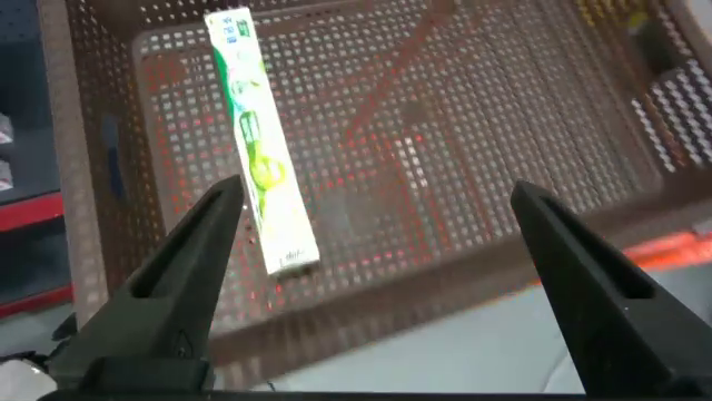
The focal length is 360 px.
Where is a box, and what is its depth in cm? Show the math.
Pixel: (290, 251)
Endpoints: (237, 145), (283, 133)
Size in pixels = √((283 - 237)² + (145 - 133)²) = 48 px
True size ≈ 3.9 cm
Depth = focal length · true size / size in pixels = 360 · 3.9 / 48 = 29.2 cm
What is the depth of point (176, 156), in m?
0.321
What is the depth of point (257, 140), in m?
0.300
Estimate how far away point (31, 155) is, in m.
0.612
